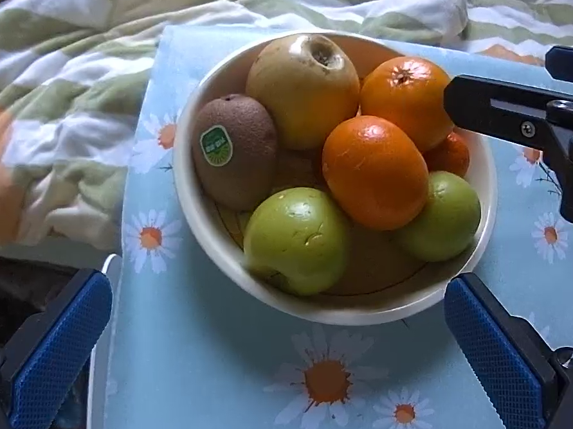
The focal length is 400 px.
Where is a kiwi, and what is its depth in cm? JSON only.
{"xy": [234, 130], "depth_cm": 20.5}
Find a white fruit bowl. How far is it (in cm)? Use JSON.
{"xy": [384, 284], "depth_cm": 21.4}
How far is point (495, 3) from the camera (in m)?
0.723
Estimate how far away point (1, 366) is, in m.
0.061
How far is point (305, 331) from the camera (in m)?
0.206
